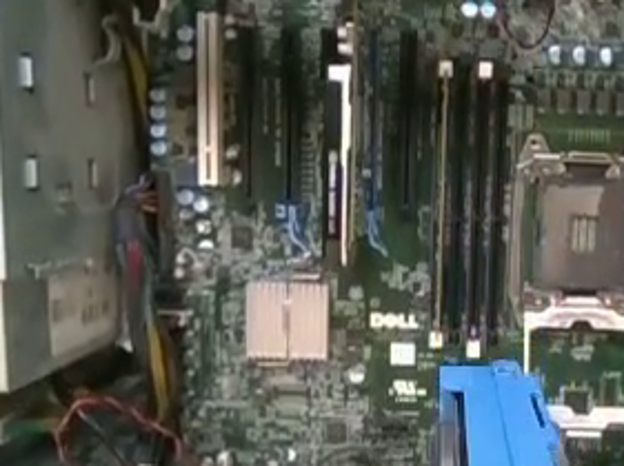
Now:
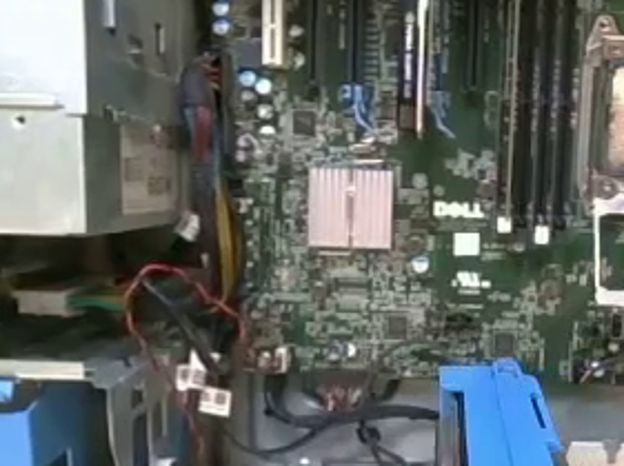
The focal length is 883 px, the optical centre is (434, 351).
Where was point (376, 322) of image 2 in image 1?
[315, 428]
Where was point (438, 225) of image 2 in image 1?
[374, 335]
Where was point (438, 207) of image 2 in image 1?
[374, 318]
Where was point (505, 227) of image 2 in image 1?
[436, 342]
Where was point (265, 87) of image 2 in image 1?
[202, 204]
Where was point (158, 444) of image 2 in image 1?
out of view
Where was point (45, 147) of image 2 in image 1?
out of view
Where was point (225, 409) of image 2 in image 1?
out of view
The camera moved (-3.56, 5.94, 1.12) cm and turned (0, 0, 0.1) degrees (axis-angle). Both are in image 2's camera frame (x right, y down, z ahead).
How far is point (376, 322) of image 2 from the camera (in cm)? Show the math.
In image 1: (315, 428)
Lens distortion: small
With the camera's turn undone = (315, 428) rotated by (0, 0, -0.1) degrees = (315, 428)
Parallax in y = 428 - 322 = 106 px
Pixels from centre = 428 - 351 = 77 px
Depth = (focal length × move down - pixels from centre × move ahead) / parallax = (883 × 5.94 - 77 × 1.12) / 106 = (5245.02 - 86.24) / 106 = 5158.78 / 106 = 48.7 cm
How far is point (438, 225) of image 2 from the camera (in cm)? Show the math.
In image 1: (374, 335)
Lens distortion: small
With the camera's turn undone = (374, 335) rotated by (0, 0, -0.1) degrees = (374, 335)
Parallax in y = 335 - 225 = 110 px
Pixels from centre = 335 - 351 = -16 px
Depth = (focal length × move down - pixels from centre × move ahead) / parallax = (883 × 5.94 - (-16) × 1.12) / 110 = (5245.02 - (-17.92)) / 110 = 5262.94 / 110 = 47.8 cm
